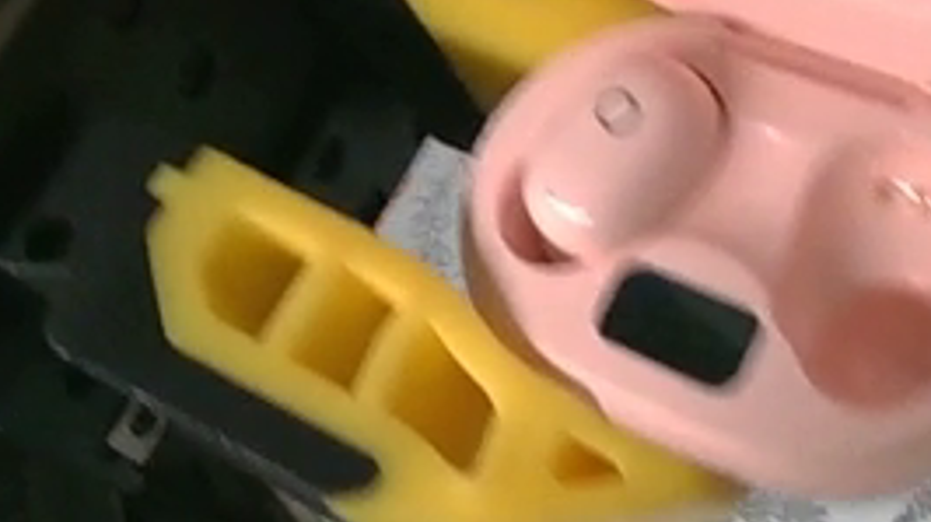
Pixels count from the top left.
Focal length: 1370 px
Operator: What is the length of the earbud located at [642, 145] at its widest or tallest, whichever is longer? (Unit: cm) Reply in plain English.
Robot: 2.1 centimeters end to end.
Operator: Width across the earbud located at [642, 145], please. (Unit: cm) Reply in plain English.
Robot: Just about 1.3 centimeters.
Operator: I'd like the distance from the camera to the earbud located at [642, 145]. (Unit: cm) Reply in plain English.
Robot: I'd estimate 12.9 centimeters.
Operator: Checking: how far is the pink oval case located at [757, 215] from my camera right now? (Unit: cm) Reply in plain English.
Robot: About 12.8 centimeters from the camera.
